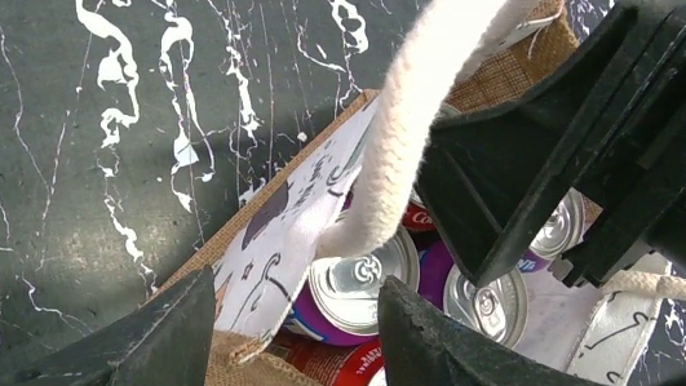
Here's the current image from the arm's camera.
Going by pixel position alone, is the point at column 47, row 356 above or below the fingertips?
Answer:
below
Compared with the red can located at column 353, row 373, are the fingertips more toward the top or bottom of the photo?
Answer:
top
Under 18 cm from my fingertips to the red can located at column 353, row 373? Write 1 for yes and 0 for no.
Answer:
1
